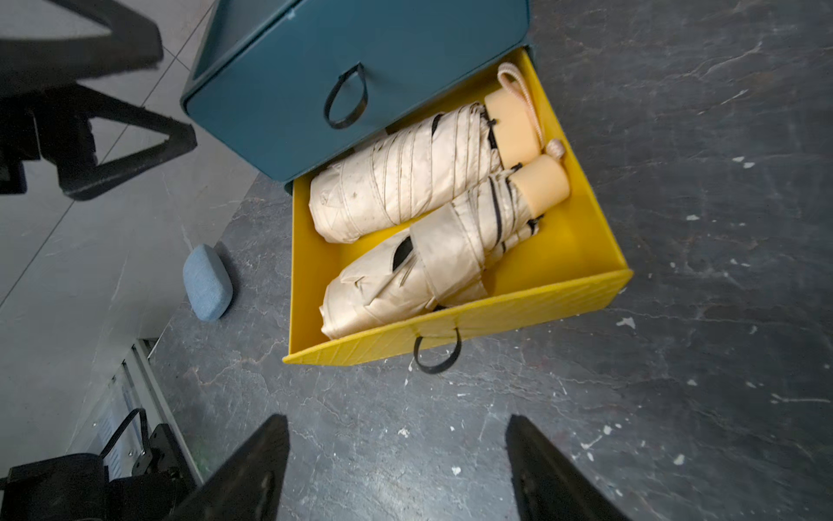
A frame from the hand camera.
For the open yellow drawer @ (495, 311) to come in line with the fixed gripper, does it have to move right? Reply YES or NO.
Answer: NO.
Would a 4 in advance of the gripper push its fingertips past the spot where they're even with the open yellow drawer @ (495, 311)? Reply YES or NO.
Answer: YES.
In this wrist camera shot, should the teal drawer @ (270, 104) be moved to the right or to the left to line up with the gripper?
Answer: Right.
